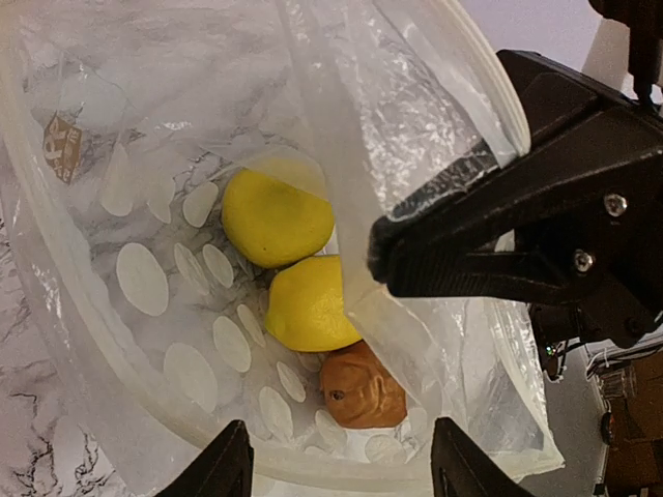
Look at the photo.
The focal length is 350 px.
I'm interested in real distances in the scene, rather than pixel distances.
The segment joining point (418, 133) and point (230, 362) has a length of 18.8 centimeters.
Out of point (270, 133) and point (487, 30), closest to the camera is point (270, 133).
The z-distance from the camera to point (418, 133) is 7.2 centimeters.
